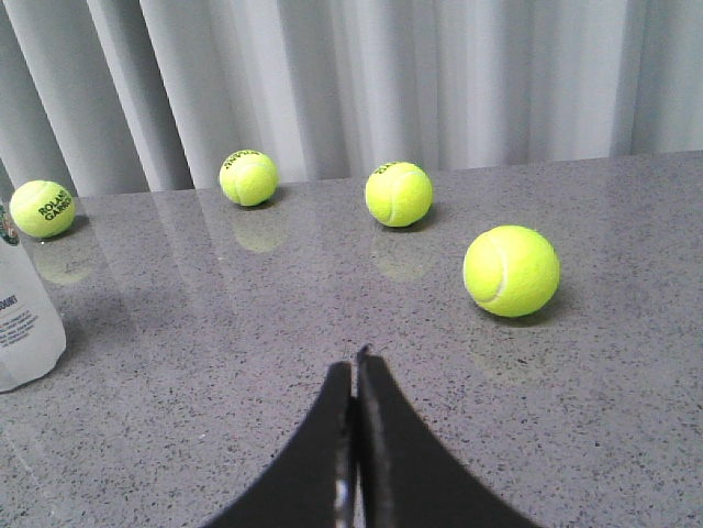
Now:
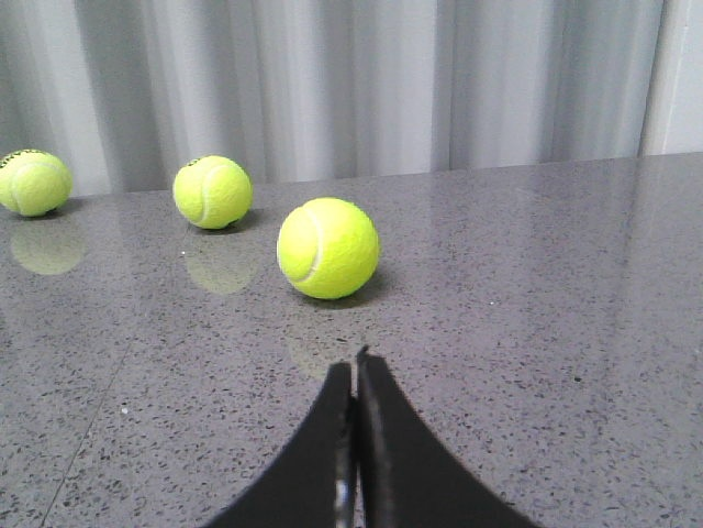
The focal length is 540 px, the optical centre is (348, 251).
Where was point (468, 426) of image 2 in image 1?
[642, 465]
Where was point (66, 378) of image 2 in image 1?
[304, 373]
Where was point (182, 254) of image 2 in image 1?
[374, 254]
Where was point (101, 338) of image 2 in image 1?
[323, 337]
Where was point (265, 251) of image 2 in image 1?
[445, 254]
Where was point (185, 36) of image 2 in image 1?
[371, 37]
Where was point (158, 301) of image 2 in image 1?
[361, 304]
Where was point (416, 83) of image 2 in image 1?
[603, 65]
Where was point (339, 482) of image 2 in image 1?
on the gripper
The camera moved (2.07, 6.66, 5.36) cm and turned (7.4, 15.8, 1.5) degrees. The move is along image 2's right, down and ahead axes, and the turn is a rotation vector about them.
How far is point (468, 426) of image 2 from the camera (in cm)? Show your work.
Match in image 1: (642, 465)
Lens distortion: small
Corrected for the turn = (642, 465) rotated by (-7.4, -15.8, -1.5) degrees = (487, 517)
Shift in y = 517 - 426 = 91 px
Pixels from centre = 517 - 251 = 266 px
Depth = (focal length · move down - pixels from centre · move ahead) / shift = (540 · 6.66 - 266 · 5.36) / 91 = (3596.4 - 1425.76) / 91 = 2170.64 / 91 = 23.9 cm
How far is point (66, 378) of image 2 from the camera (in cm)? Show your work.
Match in image 1: (304, 373)
Lens distortion: small
Corrected for the turn = (304, 373) rotated by (-7.4, -15.8, -1.5) degrees = (146, 463)
Shift in y = 463 - 378 = 85 px
Pixels from centre = 463 - 251 = 212 px
Depth = (focal length · move down - pixels from centre · move ahead) / shift = (540 · 6.66 - 212 · 5.36) / 85 = (3596.4 - 1136.32) / 85 = 2460.08 / 85 = 28.9 cm
